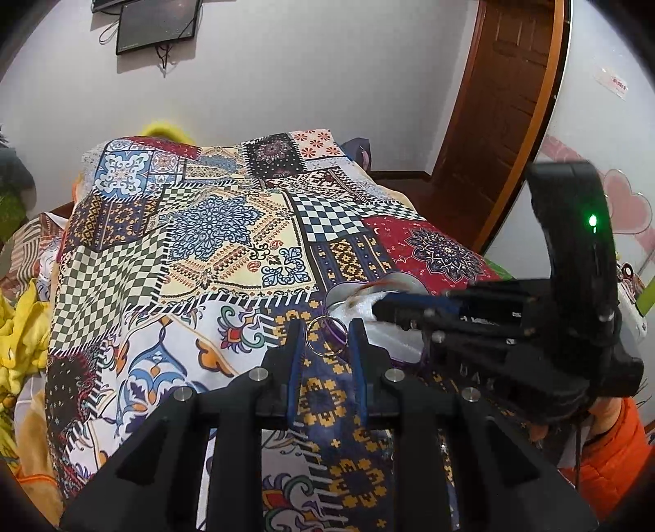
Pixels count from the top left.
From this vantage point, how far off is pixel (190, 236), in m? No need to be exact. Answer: about 0.28 meters
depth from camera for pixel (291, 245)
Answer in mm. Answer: about 294 millimeters
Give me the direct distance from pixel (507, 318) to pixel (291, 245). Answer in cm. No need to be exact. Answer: about 23 centimeters
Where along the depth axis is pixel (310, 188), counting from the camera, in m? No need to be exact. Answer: about 0.57 meters
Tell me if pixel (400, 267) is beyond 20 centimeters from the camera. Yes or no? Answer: yes
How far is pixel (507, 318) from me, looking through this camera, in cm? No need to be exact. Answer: about 13 centimeters
